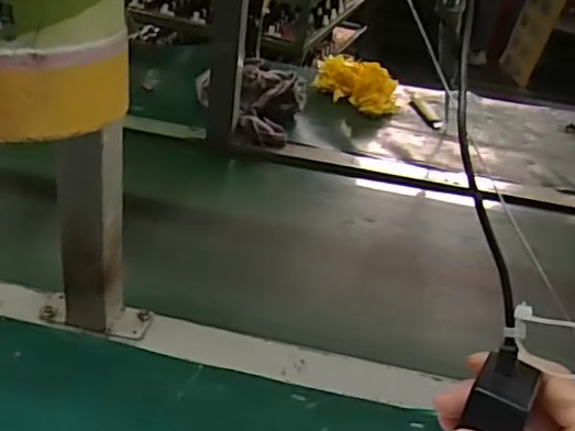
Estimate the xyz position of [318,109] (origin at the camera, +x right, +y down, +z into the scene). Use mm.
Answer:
(54, -188, 1126)

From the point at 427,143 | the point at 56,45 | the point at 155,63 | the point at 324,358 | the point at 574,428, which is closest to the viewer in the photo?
the point at 574,428

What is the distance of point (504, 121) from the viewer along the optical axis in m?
1.15

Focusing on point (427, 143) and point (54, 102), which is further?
point (427, 143)

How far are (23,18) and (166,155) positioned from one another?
606mm

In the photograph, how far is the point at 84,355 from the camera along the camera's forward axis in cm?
55.6

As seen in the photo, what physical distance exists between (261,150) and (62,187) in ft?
1.56

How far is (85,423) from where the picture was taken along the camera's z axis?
497 millimetres

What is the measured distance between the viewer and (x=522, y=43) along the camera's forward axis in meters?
0.43

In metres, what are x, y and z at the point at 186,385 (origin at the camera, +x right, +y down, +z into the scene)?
(-0.086, 0.144, 0.534)

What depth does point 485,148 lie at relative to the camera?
1037 mm

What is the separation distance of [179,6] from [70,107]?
146.0 centimetres

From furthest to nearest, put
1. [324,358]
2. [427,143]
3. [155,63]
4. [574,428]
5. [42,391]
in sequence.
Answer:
[155,63] → [427,143] → [324,358] → [42,391] → [574,428]

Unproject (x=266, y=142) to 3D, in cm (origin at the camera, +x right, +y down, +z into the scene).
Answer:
(-3.2, -11.0, 95.5)

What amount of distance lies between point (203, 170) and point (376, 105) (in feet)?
1.16

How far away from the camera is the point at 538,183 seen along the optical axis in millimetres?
966

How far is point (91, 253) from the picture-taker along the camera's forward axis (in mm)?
526

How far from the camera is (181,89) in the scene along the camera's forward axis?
3.651 ft

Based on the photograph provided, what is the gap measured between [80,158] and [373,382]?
1.013 ft

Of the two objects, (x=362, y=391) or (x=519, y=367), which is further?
(x=362, y=391)

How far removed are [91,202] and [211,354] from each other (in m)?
0.17

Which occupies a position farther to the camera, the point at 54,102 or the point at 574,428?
the point at 54,102

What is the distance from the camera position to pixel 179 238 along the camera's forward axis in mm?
740
